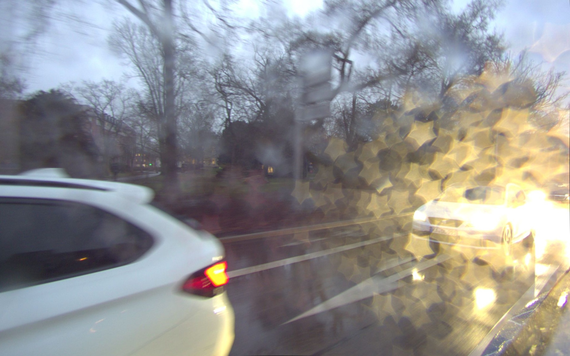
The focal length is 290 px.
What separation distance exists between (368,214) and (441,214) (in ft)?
15.8

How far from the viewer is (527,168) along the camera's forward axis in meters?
33.8

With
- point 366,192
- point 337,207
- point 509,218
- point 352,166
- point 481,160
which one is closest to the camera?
point 509,218

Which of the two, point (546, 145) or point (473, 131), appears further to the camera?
point (546, 145)

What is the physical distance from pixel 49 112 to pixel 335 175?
34519mm

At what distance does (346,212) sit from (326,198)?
8.17 ft

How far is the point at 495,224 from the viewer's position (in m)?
5.60

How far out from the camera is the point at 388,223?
12.6 meters

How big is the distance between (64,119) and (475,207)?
3992cm

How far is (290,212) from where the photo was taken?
890cm

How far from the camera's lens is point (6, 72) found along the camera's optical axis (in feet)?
16.6

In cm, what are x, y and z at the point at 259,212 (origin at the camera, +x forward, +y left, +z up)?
(979, 71, -121)

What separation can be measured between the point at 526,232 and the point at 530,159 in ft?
118

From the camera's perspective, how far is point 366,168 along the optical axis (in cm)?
1413

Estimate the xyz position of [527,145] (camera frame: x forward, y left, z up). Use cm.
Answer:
(3464, -2890, 332)

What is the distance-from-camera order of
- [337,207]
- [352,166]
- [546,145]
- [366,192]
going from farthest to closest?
[546,145]
[352,166]
[366,192]
[337,207]

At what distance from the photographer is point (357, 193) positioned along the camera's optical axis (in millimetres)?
12479

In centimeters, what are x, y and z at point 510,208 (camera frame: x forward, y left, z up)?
(599, -466, -65)

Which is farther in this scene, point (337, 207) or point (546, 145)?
point (546, 145)

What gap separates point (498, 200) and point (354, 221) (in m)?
4.36

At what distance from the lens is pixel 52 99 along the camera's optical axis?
34356 millimetres

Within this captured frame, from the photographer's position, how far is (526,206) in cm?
665

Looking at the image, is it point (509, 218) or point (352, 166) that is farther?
point (352, 166)
